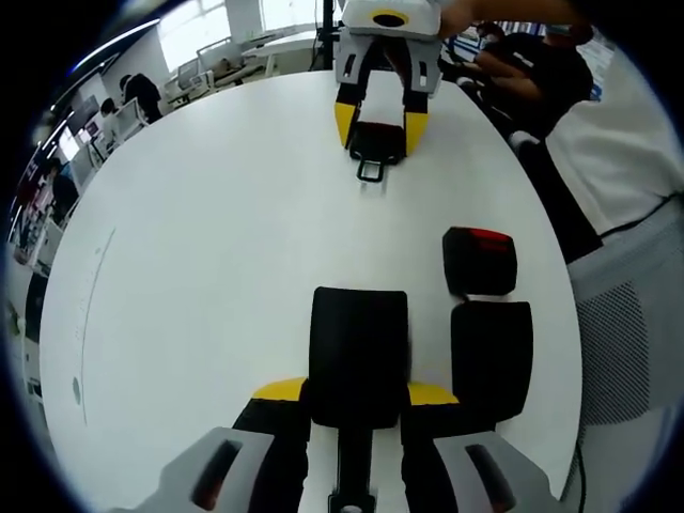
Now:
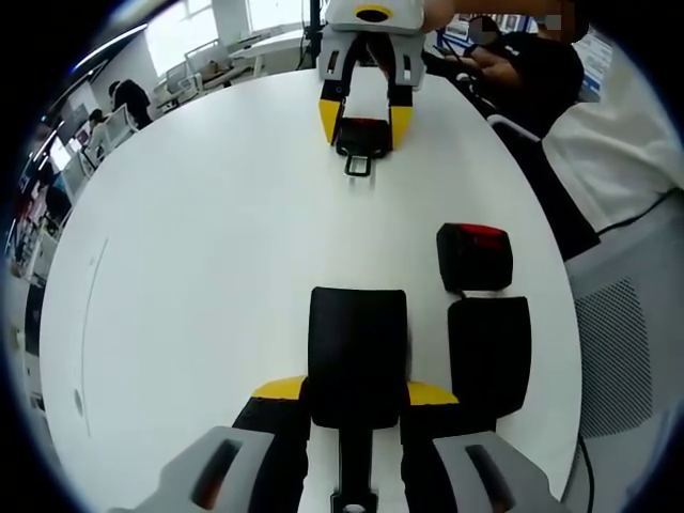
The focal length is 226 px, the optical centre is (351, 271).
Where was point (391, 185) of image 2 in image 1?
[403, 190]
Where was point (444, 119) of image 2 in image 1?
[454, 125]
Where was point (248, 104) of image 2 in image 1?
[262, 104]
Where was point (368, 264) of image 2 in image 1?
[377, 266]
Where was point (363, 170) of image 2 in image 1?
[376, 175]
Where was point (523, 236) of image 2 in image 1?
[527, 241]
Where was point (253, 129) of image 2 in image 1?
[267, 130]
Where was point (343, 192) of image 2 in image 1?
[354, 196]
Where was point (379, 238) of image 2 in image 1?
[389, 241]
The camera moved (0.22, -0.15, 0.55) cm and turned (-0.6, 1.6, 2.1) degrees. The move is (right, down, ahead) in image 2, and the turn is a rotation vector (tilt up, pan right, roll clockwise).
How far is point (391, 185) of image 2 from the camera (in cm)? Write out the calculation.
Match in image 1: (403, 190)
Lens distortion: small
With the camera's turn undone = (403, 190) rotated by (0.6, -1.6, -2.1) degrees = (394, 186)
Parallax in x = 394 − 391 = 3 px, too small to triangulate
Estimated depth ≈ 18.8 cm
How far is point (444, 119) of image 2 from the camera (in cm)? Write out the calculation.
Match in image 1: (454, 125)
Lens distortion: too large to triangulate
Estimated depth ≈ 24.7 cm
